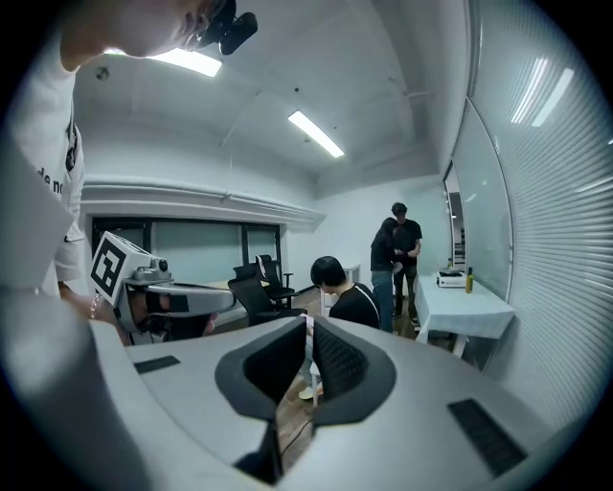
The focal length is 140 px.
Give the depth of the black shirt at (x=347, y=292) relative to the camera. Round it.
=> 0.79 meters or so.
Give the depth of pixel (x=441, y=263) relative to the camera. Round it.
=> 2.12 meters or so.
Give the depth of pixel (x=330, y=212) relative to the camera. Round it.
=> 3.69 meters or so.
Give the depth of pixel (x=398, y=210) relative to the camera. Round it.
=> 1.76 meters or so.
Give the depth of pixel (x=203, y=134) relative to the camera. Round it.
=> 1.83 meters or so.
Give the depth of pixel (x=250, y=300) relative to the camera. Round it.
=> 1.53 meters or so.
